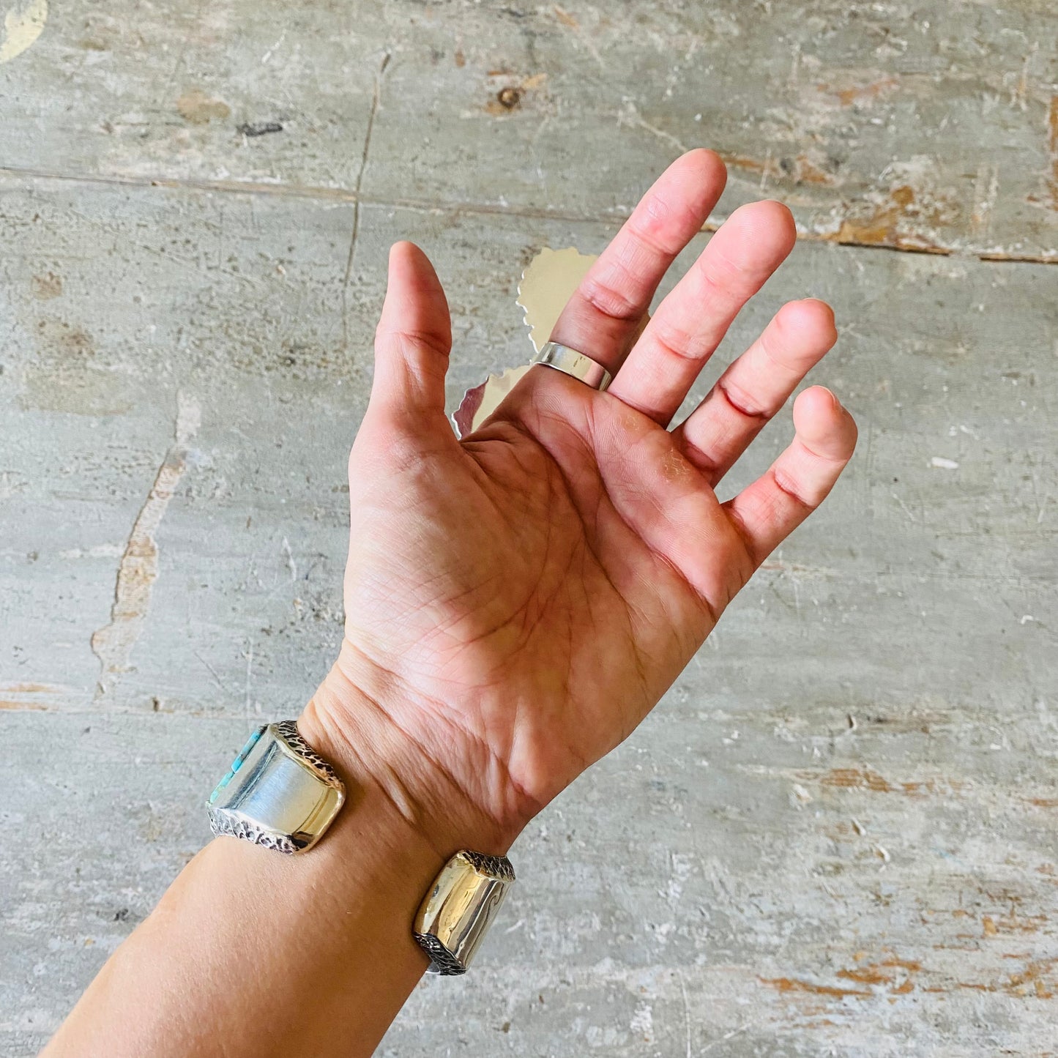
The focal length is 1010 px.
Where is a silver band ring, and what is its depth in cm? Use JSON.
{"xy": [573, 365], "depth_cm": 26.6}
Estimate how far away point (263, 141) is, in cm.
34.4
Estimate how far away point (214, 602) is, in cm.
33.4
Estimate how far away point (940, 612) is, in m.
0.347
